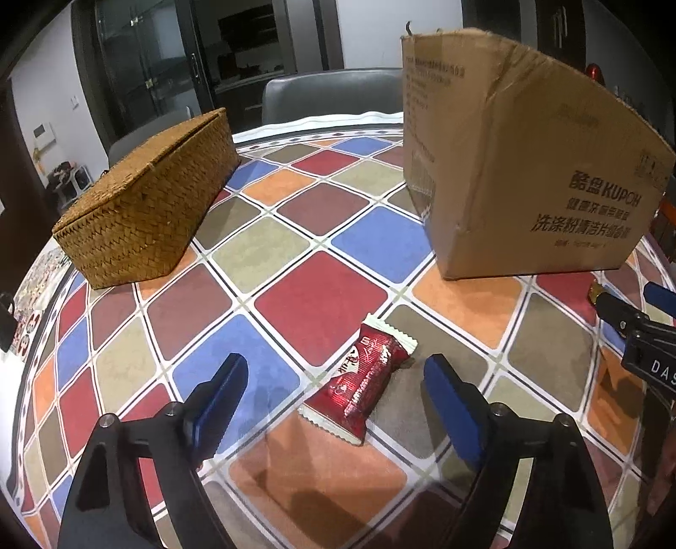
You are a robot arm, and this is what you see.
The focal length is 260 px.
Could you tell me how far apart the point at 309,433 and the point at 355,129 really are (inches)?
~17.8 inches
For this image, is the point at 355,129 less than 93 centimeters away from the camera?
yes
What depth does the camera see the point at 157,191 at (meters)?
~0.175 meters
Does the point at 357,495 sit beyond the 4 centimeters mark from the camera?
yes
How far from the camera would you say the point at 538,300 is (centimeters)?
~14.5 centimeters
